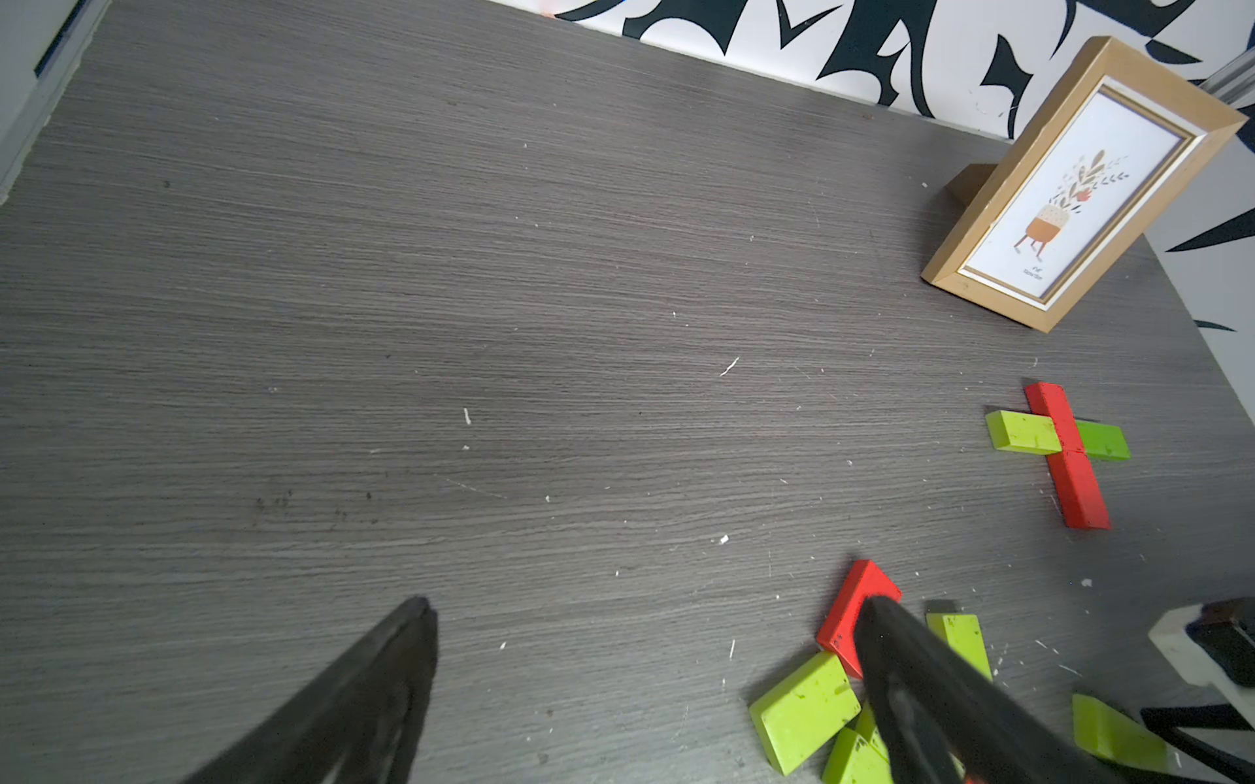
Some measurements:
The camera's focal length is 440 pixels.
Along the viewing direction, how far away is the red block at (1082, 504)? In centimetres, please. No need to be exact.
I'd estimate 36 centimetres.
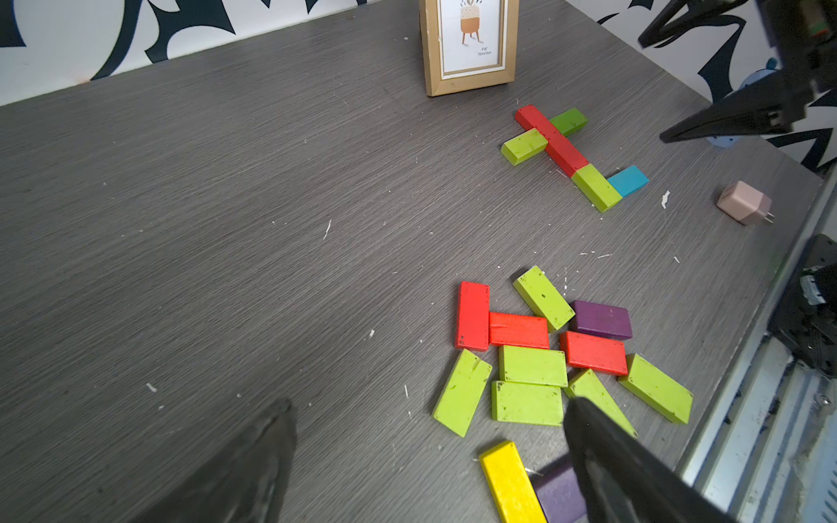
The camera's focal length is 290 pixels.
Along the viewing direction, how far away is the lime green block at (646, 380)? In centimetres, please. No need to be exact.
I'd estimate 27 centimetres.
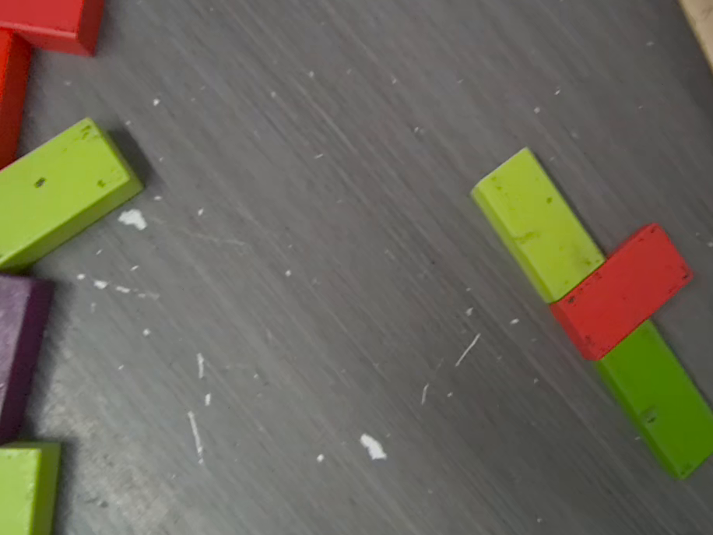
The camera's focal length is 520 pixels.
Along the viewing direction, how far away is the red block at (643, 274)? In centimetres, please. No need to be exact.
I'd estimate 23 centimetres.
